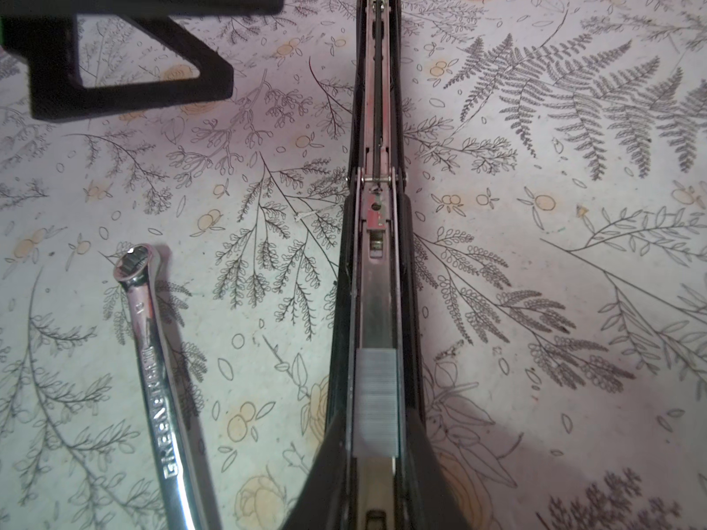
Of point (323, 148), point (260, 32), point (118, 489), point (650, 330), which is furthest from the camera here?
point (260, 32)

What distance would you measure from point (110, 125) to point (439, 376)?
27.1 centimetres

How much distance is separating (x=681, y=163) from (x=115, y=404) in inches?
10.69

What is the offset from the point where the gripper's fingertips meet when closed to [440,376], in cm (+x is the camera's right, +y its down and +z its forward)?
(2.7, -0.8, 1.7)

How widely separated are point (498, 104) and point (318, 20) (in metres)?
0.160

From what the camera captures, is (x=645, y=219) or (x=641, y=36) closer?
(x=645, y=219)

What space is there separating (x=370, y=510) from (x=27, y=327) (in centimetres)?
19.9

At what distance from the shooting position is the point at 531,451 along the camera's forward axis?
97 mm

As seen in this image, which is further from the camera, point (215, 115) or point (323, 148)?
point (215, 115)

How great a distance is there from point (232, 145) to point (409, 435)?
184 mm

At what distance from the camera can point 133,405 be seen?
5.37 inches

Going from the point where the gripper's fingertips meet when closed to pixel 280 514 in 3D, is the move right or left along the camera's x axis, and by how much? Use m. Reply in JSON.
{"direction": "left", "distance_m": 0.031}

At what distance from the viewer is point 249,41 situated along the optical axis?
237 millimetres

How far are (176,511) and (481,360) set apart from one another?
119mm

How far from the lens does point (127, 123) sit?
0.224 m

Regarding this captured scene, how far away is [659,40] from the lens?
0.506 ft

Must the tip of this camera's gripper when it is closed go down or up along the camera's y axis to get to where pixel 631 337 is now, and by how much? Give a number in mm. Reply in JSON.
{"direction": "up", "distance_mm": 23}

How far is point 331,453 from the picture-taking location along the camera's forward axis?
0.219 ft

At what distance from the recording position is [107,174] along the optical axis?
8.04 inches

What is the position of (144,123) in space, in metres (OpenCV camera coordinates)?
(-0.145, -0.094, 0.220)

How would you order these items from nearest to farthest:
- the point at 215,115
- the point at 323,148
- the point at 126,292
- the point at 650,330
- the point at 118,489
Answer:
the point at 650,330
the point at 118,489
the point at 126,292
the point at 323,148
the point at 215,115

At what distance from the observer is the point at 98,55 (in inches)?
10.84

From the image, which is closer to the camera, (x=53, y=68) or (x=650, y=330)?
(x=650, y=330)

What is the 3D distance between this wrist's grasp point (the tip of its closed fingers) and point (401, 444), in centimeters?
2.2

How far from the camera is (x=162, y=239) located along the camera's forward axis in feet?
0.561

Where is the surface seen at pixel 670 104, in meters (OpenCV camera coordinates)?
(0.161, -0.077, 0.137)

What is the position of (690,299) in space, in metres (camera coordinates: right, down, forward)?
(0.128, 0.012, 0.103)
